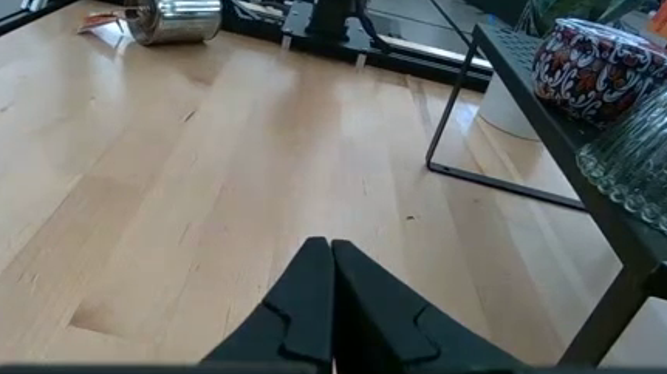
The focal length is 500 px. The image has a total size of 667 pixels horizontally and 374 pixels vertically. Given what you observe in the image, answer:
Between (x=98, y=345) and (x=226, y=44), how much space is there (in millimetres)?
471

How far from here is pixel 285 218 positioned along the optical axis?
35.9 cm

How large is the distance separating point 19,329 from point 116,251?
0.07 metres

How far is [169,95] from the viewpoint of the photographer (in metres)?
0.47

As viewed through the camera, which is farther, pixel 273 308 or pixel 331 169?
pixel 331 169

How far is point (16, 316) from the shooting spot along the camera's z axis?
0.23 meters

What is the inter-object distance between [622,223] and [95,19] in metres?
0.58

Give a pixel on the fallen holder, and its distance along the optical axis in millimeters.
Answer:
(172, 10), 544 millimeters

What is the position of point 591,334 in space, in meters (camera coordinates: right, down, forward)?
(0.110, 0.063, 0.226)

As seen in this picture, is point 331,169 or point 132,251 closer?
point 132,251

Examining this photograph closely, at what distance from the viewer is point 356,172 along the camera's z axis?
0.44 meters

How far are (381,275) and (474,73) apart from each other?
675 millimetres

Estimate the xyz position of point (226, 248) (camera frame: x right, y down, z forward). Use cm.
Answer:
(-6.8, 3.9, 31.5)

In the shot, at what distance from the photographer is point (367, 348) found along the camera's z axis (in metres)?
0.07

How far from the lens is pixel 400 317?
0.07 metres

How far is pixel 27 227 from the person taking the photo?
0.916 ft

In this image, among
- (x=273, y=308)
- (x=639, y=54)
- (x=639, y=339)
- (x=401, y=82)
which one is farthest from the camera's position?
(x=401, y=82)

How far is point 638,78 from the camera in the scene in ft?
0.93
